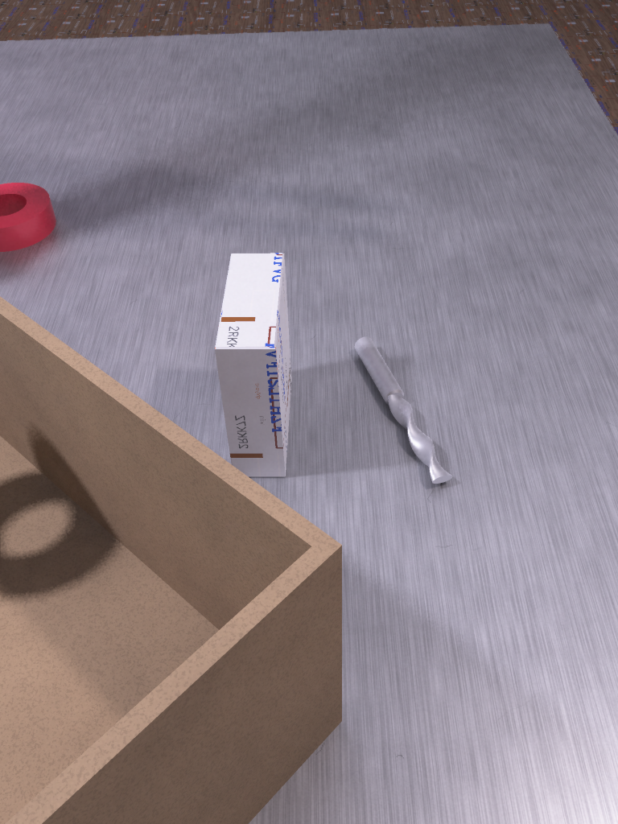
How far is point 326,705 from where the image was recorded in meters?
0.300

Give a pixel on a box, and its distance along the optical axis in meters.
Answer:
[255, 364], 0.362 meters

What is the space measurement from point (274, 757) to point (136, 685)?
78mm

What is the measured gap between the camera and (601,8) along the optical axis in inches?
117.19

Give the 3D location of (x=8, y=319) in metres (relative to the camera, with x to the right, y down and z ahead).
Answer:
(-0.121, -0.037, 0.323)

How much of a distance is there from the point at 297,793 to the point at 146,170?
1.663 ft

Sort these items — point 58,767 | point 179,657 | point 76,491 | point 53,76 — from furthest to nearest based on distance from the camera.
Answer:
point 53,76 → point 76,491 → point 179,657 → point 58,767

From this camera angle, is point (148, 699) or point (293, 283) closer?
point (148, 699)

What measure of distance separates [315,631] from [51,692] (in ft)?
0.464

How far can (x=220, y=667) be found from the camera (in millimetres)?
218

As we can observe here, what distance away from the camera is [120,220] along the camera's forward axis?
603 millimetres

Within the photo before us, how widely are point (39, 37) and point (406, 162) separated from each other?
276.8 cm

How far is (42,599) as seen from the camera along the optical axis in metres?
0.365

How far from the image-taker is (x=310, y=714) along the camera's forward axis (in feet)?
0.955

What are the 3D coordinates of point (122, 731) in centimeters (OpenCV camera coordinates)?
(-4.7, 8.0, 20.1)

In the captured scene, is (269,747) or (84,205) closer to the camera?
(269,747)

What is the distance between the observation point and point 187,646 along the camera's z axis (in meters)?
0.346

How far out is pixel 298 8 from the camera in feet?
10.067
